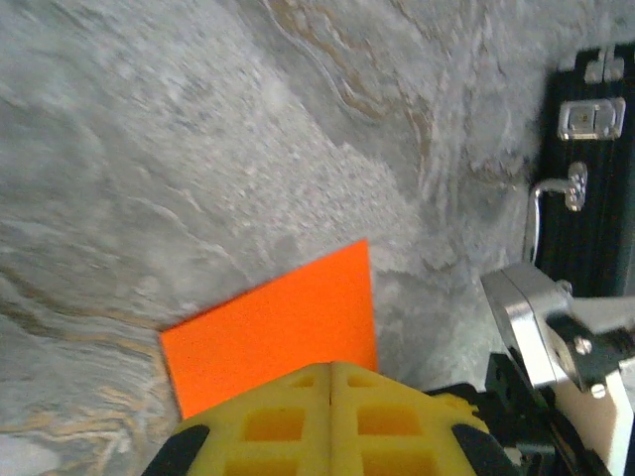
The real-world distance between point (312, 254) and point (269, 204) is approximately 1.2 inches.
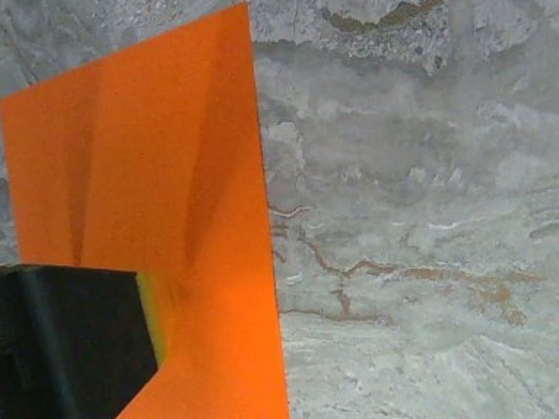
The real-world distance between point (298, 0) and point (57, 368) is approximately 5.3 inches.
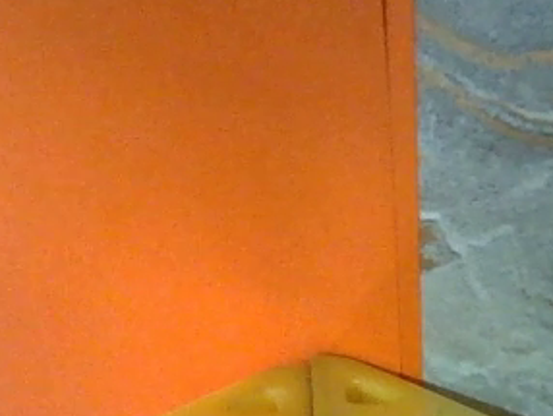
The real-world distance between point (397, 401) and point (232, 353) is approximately 1.0 inches.
